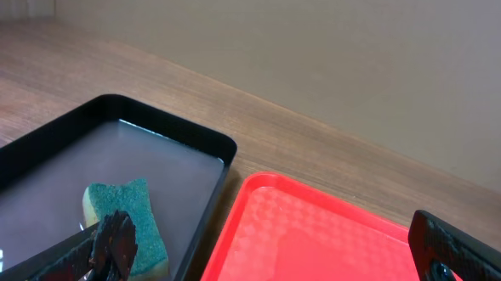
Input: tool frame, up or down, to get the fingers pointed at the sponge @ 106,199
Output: Go down.
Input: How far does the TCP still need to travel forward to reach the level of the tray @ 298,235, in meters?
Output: 0.164m from the fingertips.
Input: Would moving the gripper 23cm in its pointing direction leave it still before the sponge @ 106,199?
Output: no
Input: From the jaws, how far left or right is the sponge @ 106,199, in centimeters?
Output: 14.8cm left, roughly.
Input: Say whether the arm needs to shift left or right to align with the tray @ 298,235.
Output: right
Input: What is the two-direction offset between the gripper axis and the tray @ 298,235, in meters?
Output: Go 0.031m right and 0.182m down.
